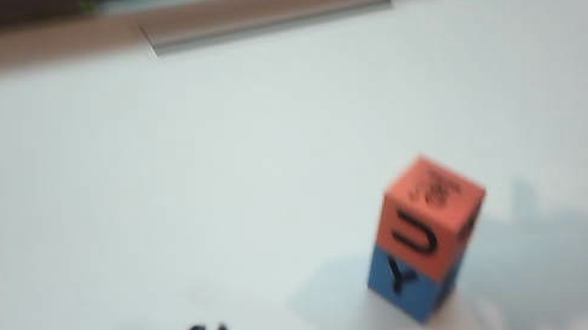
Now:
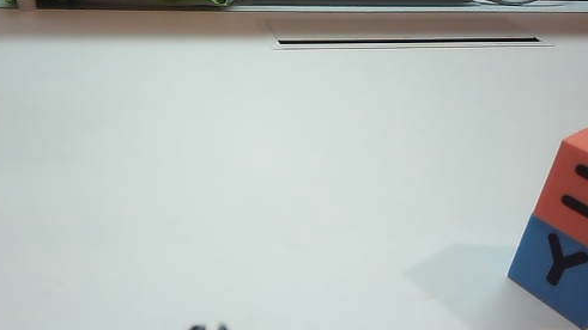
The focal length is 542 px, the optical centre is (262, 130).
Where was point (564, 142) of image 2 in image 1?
[387, 193]
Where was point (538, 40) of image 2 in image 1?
[391, 2]
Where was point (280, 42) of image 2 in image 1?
[156, 48]
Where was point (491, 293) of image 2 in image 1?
[353, 304]
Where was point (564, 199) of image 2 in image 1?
[393, 233]
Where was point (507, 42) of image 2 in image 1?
[364, 10]
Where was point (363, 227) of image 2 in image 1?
[249, 262]
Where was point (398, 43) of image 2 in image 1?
[267, 31]
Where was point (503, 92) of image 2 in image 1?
[362, 76]
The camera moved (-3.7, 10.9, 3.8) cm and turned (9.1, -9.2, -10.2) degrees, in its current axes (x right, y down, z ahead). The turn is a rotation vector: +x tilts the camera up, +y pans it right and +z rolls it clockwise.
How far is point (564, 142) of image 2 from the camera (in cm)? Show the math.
Same point in image 1: (387, 193)
Lens distortion: small
Corrected for the turn = (387, 193) rotated by (-9.1, 9.2, 10.2) degrees = (466, 320)
Shift in y = 320 - 142 = 178 px
Pixels from centre = 320 - 130 = 190 px
Depth = (focal length × move down - pixels from centre × move ahead) / shift = (542 × 10.9 - 190 × 3.8) / 178 = (5907.8 - 722) / 178 = 5185.8 / 178 = 29.1 cm
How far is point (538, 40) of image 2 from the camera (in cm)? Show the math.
Same point in image 1: (391, 2)
Lens distortion: small
Corrected for the turn = (391, 2) rotated by (-9.1, 9.2, 10.2) degrees = (497, 119)
Shift in y = 119 - 40 = 79 px
Pixels from centre = 119 - 130 = -11 px
Depth = (focal length × move down - pixels from centre × move ahead) / shift = (542 × 10.9 - (-11) × 3.8) / 79 = (5907.8 - (-41.8)) / 79 = 5949.6 / 79 = 75.3 cm
